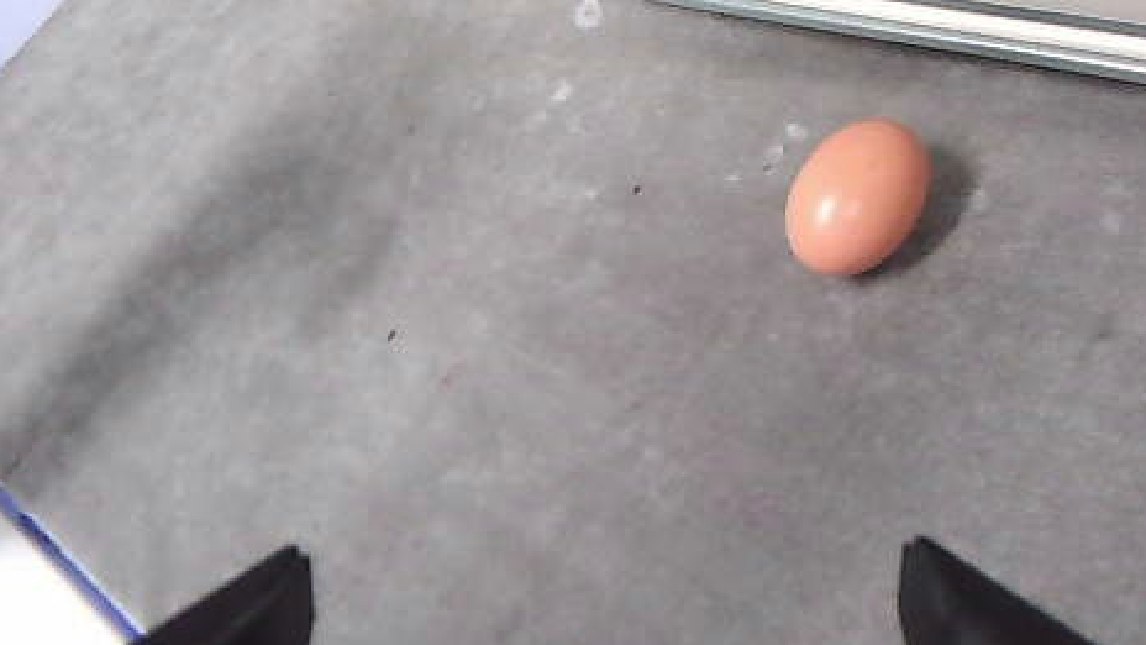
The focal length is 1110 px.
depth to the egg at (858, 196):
14.4 in
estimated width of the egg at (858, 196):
1.7 in
